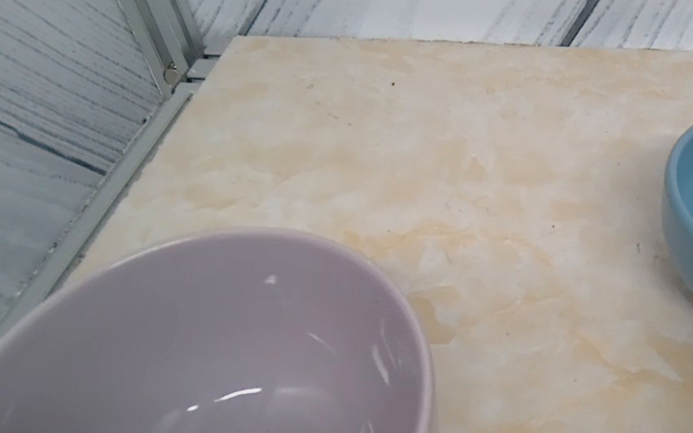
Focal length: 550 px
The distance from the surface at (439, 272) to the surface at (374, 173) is 0.07 m.
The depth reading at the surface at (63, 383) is 0.16 m.
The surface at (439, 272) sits 0.23 m from the camera.
